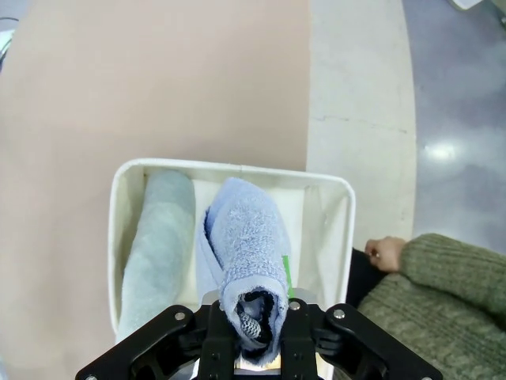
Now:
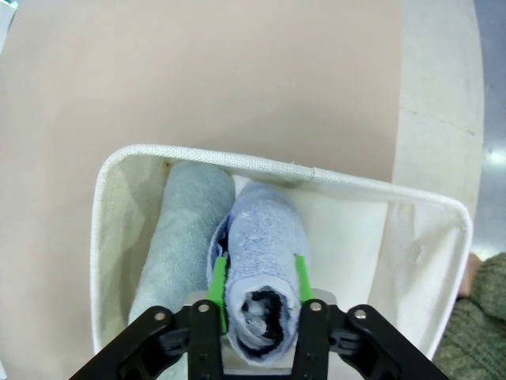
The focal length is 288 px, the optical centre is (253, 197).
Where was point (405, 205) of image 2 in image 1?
[314, 187]
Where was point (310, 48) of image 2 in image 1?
[241, 83]
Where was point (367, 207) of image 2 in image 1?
[288, 193]
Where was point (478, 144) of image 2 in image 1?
[411, 140]
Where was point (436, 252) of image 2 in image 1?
[335, 215]
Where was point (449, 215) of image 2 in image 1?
[339, 189]
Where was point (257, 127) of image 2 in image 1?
[205, 143]
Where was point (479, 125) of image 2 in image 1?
[411, 124]
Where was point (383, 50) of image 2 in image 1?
[296, 78]
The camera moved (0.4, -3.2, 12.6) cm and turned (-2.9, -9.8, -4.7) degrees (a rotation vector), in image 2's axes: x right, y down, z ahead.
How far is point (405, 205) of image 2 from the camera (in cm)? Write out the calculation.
Match in image 1: (314, 187)
Lens distortion: too large to triangulate
Depth by eye ≈ 26.9 cm
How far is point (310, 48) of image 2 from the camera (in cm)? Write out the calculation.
Match in image 1: (241, 83)
Lens distortion: too large to triangulate
Depth by eye ≈ 29.9 cm
